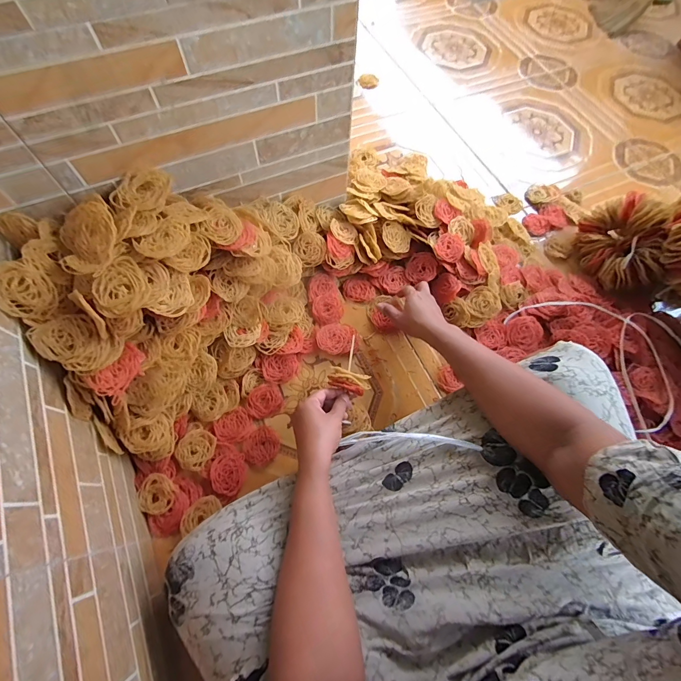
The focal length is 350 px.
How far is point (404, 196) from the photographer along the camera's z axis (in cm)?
72.4

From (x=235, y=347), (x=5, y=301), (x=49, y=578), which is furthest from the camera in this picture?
(x=235, y=347)

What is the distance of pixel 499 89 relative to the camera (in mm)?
990

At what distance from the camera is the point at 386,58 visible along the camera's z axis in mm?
1044

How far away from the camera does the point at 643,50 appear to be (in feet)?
3.560

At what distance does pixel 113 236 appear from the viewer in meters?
0.390

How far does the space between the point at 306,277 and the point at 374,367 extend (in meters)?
0.210

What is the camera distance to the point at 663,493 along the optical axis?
0.840 ft

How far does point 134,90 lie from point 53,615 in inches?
20.37

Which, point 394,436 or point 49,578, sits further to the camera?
point 394,436

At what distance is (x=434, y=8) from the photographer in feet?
3.753

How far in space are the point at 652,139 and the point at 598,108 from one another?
0.161 meters

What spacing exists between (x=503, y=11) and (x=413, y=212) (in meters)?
1.033

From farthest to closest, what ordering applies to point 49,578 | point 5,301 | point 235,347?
point 235,347 > point 5,301 > point 49,578

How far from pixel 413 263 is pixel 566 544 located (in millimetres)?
490

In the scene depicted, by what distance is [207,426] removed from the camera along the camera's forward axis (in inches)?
21.85

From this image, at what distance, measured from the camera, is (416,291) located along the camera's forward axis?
59.7cm

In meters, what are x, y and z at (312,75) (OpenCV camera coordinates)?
(-0.036, -0.343, 0.451)

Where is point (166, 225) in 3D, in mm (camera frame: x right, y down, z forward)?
(-210, -139, 422)

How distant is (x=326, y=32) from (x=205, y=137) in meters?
0.195

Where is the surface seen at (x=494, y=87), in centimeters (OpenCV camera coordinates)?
(43.8, -71.8, 98.9)

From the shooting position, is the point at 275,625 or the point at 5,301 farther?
the point at 5,301

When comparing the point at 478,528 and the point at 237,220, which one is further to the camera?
the point at 237,220
